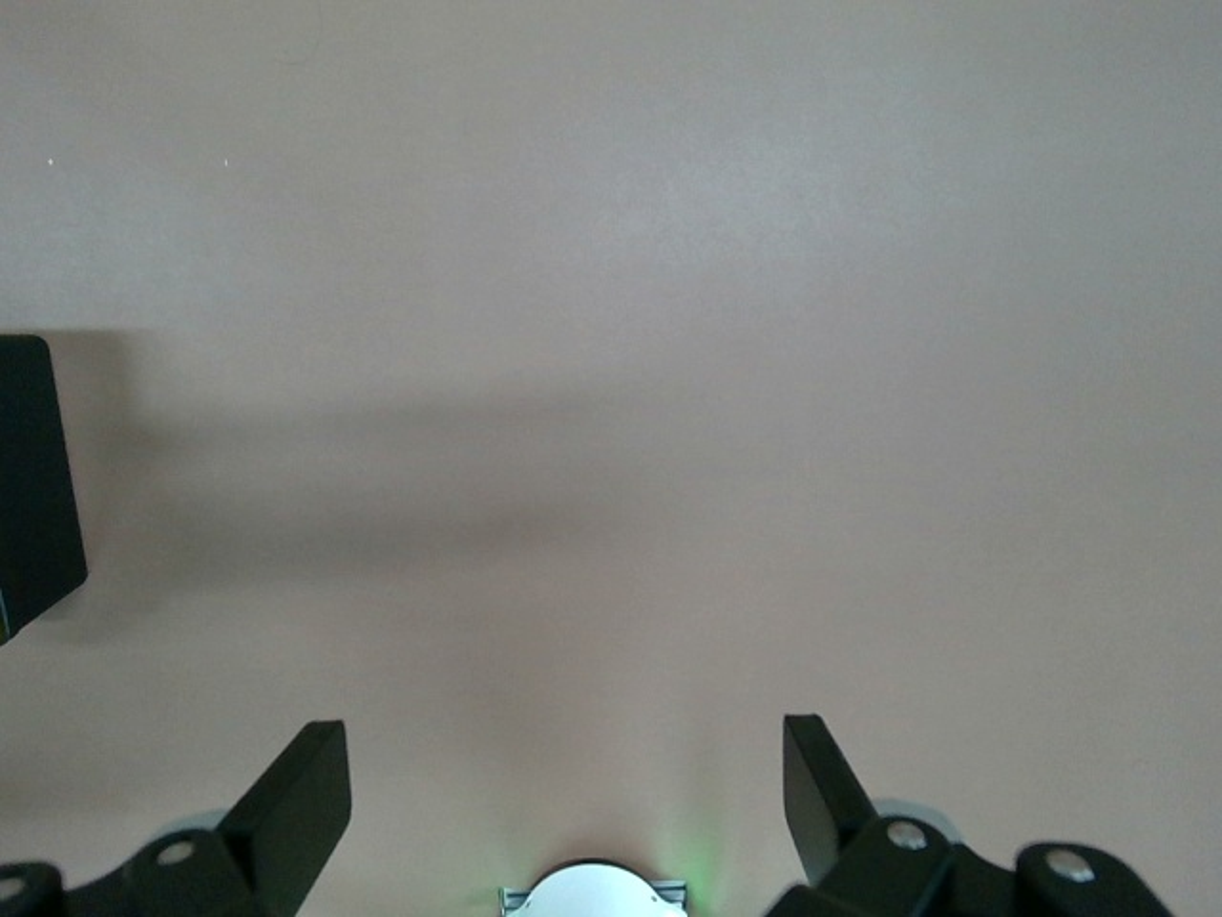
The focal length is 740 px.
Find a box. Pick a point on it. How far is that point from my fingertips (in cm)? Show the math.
Where the fingertips would meet: at (567, 730), depth ~ 16.4 cm
Box: at (29, 480), depth ~ 57.3 cm
Forward = object depth - fingertip depth = 57.3 - 16.4 = 40.9 cm
Right of the fingertips ~ -44.8 cm
Down from the fingertips ~ -4.5 cm
Total distance = sqrt(forward**2 + right**2 + down**2) = sqrt(40.9**2 + (-44.8)**2 + (-4.5)**2) = 60.8 cm
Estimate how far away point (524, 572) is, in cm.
66.1
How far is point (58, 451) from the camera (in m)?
0.612
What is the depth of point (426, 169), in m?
0.579
